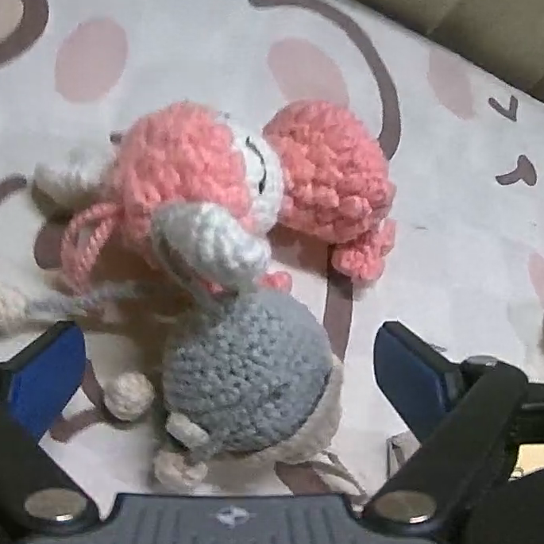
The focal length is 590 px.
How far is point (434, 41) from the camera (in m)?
0.36
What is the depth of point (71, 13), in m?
0.25
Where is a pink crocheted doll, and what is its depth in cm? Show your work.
Position in the image: (318, 175)
Edges: (52, 200), (393, 186)
Size in pixels = sqrt((393 - 52)^2 + (200 - 186)^2) = 341 px
Physical size ≈ 12.1 cm
Distance = focal length * physical size / size in pixels = 590 * 12.1 / 341 = 20.9 cm
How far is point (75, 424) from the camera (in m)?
0.17
